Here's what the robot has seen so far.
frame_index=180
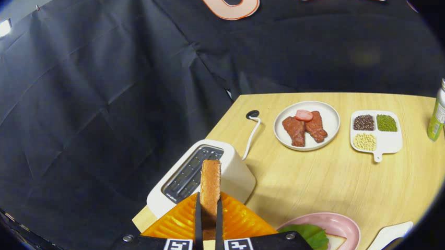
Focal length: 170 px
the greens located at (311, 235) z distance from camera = 22 cm
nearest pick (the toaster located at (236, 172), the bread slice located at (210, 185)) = The bread slice
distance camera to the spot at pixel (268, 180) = 42 cm
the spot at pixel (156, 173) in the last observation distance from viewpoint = 92 cm
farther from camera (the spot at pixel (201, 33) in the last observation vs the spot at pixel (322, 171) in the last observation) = The spot at pixel (201, 33) in the last observation
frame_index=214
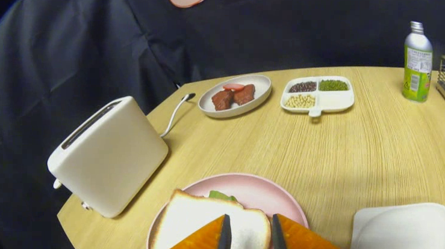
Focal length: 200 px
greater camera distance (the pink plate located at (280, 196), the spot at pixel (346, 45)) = The spot at pixel (346, 45)
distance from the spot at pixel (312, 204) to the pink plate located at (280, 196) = 5 cm
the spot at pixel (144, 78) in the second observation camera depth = 106 cm
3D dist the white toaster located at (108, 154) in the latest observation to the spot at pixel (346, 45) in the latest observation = 73 cm
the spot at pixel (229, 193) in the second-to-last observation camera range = 32 cm
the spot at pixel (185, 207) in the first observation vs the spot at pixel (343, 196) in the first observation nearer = The spot at pixel (185, 207) in the first observation
